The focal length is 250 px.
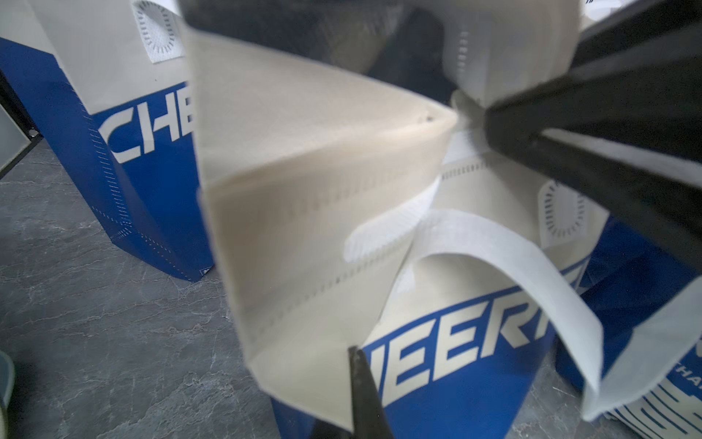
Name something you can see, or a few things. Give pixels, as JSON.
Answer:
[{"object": "white handle", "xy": [532, 261]}, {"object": "white fastening strip", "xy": [392, 221]}]

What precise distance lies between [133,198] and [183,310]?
5.00 inches

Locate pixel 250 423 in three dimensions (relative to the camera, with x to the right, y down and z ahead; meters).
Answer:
(-0.084, 0.162, 0.211)

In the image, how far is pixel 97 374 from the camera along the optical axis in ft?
0.699

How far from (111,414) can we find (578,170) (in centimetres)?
33.2

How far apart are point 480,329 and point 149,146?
21.8 centimetres

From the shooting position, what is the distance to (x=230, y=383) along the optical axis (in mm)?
225

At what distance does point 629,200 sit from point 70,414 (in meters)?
0.357

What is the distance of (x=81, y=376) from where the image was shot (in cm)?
21.0

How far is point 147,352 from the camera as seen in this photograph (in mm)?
229

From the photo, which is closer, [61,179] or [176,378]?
[176,378]

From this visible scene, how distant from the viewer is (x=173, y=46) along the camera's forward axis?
161 millimetres

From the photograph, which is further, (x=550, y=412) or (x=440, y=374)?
(x=550, y=412)

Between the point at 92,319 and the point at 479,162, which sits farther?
the point at 92,319

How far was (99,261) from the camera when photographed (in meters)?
0.275

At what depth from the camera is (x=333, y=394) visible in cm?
6.9

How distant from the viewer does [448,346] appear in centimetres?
10.1

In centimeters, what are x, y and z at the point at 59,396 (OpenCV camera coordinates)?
(-23.7, 13.3, 20.0)
